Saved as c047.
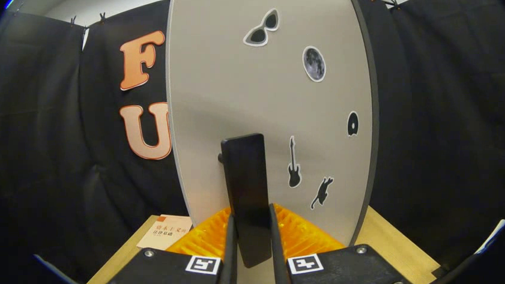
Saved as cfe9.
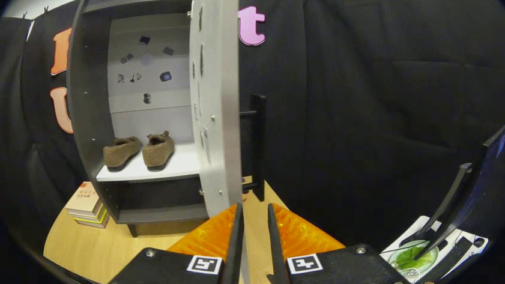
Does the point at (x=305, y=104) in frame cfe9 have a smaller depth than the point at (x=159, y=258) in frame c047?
no
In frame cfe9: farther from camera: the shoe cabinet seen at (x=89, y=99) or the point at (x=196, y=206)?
the point at (x=196, y=206)
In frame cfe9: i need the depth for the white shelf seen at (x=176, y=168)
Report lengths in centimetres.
around 52.0 centimetres
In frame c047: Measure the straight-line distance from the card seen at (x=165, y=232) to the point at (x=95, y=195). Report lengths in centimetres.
around 55.8 centimetres
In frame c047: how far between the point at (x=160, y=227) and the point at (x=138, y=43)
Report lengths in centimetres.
around 94.9 centimetres
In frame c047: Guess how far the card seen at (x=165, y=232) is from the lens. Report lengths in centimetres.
around 56.9 centimetres
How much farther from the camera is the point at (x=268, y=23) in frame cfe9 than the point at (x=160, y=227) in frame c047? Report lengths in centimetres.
20.7 centimetres
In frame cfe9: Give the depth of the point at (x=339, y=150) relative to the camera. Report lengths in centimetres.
around 94.6 centimetres
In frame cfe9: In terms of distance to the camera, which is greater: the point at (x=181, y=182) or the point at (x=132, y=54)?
the point at (x=181, y=182)
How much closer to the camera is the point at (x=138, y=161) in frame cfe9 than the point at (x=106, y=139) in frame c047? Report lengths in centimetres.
26.8 centimetres
